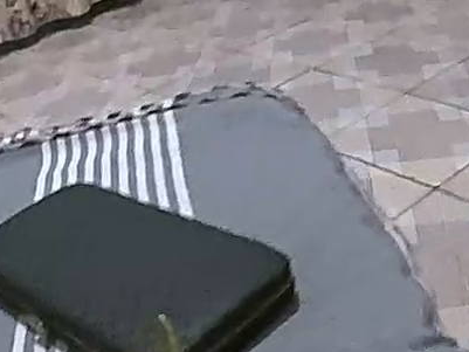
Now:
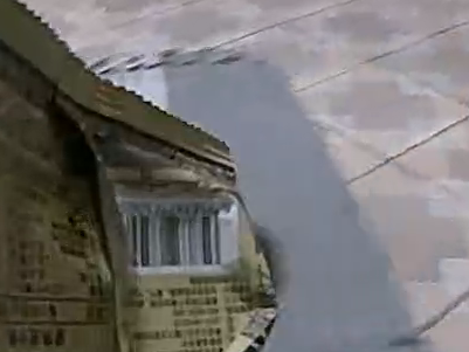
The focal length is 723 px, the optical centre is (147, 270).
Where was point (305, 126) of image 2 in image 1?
[321, 147]
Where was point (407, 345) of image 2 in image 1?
[432, 345]
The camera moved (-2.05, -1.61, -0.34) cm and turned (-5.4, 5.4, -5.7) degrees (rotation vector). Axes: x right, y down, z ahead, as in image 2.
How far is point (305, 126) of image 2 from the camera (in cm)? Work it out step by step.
Same point in image 1: (321, 147)
Lens distortion: too large to triangulate
Estimated depth ≈ 38.8 cm
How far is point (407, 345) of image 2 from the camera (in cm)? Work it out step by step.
Same point in image 1: (432, 345)
Lens distortion: too large to triangulate
Estimated depth ≈ 25.7 cm
